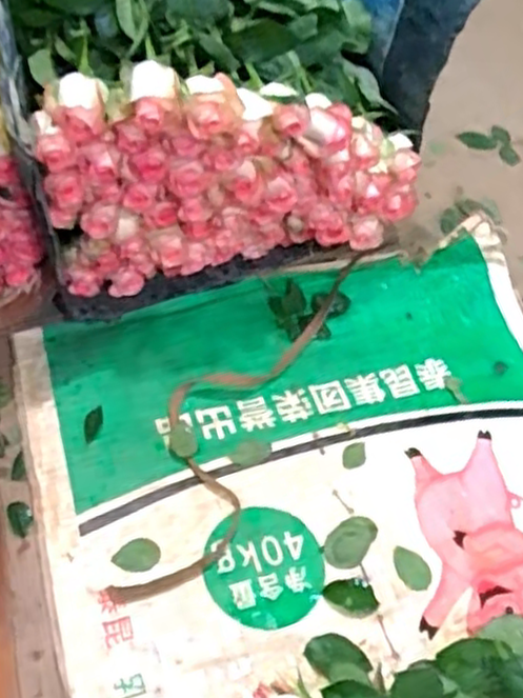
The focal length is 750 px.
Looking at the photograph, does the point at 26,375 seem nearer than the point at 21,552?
No

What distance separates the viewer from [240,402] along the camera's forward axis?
81.3 centimetres

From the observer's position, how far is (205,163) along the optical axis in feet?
2.12

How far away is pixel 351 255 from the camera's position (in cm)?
87.4

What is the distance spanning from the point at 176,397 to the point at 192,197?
0.23 m

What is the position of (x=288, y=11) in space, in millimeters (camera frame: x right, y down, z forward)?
(27, -333, 722)

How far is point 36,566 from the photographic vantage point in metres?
0.69

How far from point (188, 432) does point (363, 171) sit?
0.32 meters

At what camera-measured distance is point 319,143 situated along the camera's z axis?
26.48 inches

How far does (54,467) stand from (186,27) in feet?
1.43

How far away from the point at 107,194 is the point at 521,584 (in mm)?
522

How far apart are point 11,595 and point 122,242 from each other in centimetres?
33.0

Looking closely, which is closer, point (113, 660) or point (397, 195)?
point (113, 660)

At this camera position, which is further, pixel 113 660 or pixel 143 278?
pixel 143 278

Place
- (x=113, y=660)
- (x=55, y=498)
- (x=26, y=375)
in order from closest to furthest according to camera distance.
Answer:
(x=113, y=660) → (x=55, y=498) → (x=26, y=375)

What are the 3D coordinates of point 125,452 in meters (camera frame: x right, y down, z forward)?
(-0.137, 0.103, 0.761)

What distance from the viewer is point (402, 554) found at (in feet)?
2.42

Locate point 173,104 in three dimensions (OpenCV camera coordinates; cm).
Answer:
(-6.8, -18.9, 56.7)

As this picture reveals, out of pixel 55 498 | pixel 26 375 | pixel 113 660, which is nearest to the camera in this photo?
pixel 113 660

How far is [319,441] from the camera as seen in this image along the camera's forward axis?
0.79 metres

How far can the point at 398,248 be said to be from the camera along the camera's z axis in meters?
0.88

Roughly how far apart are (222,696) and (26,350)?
394 mm

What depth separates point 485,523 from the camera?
0.77 m
